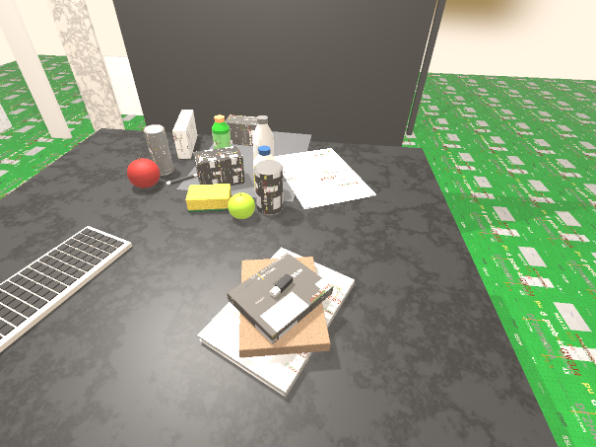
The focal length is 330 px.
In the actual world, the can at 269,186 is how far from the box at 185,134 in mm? 394
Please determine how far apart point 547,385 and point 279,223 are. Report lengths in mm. 1292
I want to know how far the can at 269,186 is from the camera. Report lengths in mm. 752
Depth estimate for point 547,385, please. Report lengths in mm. 1295
